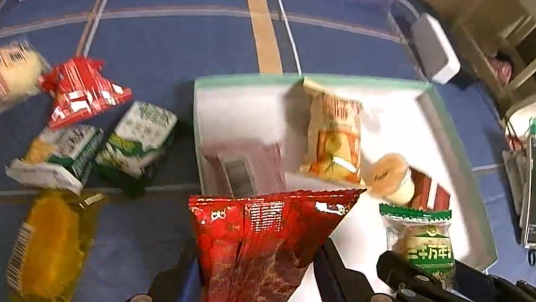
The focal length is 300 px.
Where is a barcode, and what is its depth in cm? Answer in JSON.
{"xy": [21, 244], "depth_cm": 15.6}
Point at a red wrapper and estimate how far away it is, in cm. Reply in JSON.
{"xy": [82, 94], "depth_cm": 20.3}
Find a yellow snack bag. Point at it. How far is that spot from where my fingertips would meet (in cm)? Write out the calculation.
Where the fingertips would meet: pixel (256, 246), depth ≈ 13.1 cm
Yellow snack bag: pixel (332, 157), depth ≈ 23.3 cm
Ahead = object depth − fingertip depth = 23.3 − 13.1 = 10.2 cm
Right of the fingertips ≈ 6.0 cm
Down from the fingertips ≈ -4.4 cm
Total distance = √(ahead² + right² + down²) = √(10.2² + 6.0² + (-4.4)²) = 12.6 cm
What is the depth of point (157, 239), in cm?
21.7
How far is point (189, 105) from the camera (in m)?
0.270
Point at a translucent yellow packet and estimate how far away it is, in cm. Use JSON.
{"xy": [55, 235], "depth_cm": 16.7}
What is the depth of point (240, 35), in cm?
32.2
